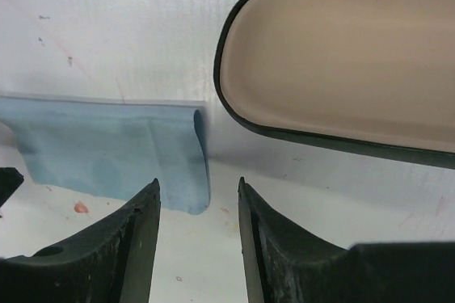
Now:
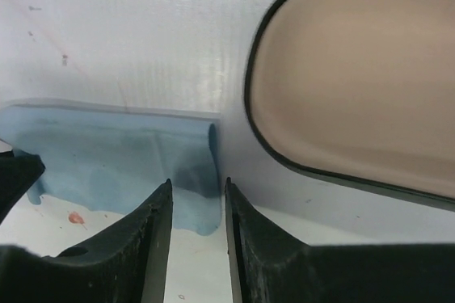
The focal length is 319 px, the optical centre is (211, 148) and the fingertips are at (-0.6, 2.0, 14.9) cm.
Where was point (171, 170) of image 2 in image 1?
[164, 153]
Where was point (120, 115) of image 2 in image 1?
[117, 107]
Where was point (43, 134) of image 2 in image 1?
[48, 125]
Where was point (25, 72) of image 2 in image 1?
[35, 72]
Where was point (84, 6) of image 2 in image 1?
[86, 13]
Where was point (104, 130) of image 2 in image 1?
[104, 121]
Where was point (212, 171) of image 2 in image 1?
[198, 152]
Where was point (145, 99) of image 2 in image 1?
[139, 92]
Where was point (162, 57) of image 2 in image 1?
[153, 55]
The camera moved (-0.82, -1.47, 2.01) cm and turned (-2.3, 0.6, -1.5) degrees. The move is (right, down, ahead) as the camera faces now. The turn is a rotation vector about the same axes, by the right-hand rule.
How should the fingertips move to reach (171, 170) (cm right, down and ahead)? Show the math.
Match in image 1: (164, 153)
Lens distortion: small
Corrected for the turn = (164, 153) rotated by (2.3, -0.6, 1.5) degrees = (161, 139)
Disparity in y = 139 − 170 = -31 px
Pixels from centre = 139 − 148 = -9 px
Depth = (focal length × move down − pixels from centre × move ahead) / disparity = (319 × (-1.47) − (-9) × 2.01) / (-31) = (-468.93 − (-18.09)) / (-31) = -450.84 / (-31) = 14.5 cm
Right of the camera = (x − centre x) × depth / focal length = (171 − 211) × 14.5 / 319 = -1.8 cm
Down from the camera = (y − centre y) × depth / focal length = (170 − 148) × 14.5 / 319 = 1.0 cm
Offset = (right, down, depth) − fingertips = (-1.8, 1.0, 14.5) − (-0.6, 2.0, 14.9) = (-1.2, -1.0, -0.4) cm
If I closed now, would that point be between the fingertips? maybe
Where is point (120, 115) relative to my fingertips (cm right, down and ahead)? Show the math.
Match in image 1: (117, 107)
Lens distortion: small
Corrected for the turn = (117, 107) rotated by (2.3, -0.6, 1.5) degrees = (114, 91)
Disparity in y = 91 − 115 = -24 px
Pixels from centre = 91 − 148 = -57 px
Depth = (focal length × move down − pixels from centre × move ahead) / disparity = (319 × (-1.47) − (-57) × 2.01) / (-24) = (-468.93 − (-114.57)) / (-24) = -354.36 / (-24) = 14.8 cm
Right of the camera = (x − centre x) × depth / focal length = (120 − 211) × 14.8 / 319 = -4.2 cm
Down from the camera = (y − centre y) × depth / focal length = (115 − 148) × 14.8 / 319 = -1.5 cm
Offset = (right, down, depth) − fingertips = (-4.2, -1.5, 14.8) − (-0.6, 2.0, 14.9) = (-3.6, -3.5, -0.1) cm
If I closed now, would that point be between the fingertips? no
